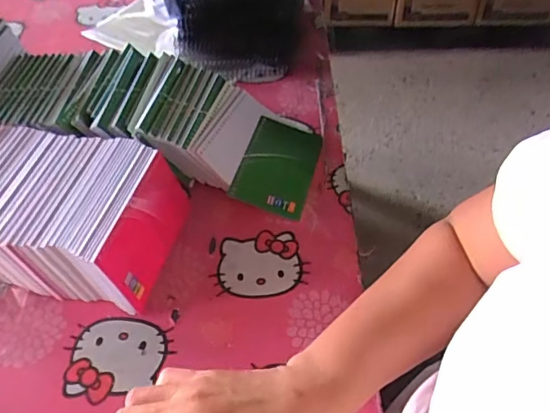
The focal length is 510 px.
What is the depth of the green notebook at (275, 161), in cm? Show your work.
Endpoints: (290, 126), (262, 208)
Real size ≈ 9.5 cm
Apparent size = √((290 − 262)² + (208 − 126)²) = 87 px
Distance from the camera = focal length × real size ÷ apparent size = 510 × 9.5 ÷ 87 = 55.7 cm
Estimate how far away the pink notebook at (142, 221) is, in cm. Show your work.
Endpoints: (157, 151), (136, 310)
Real size ≈ 14.8 cm
Apparent size = √((157 − 136)² + (310 − 151)²) = 160 px
Distance from the camera = focal length × real size ÷ apparent size = 510 × 14.8 ÷ 160 = 47.2 cm
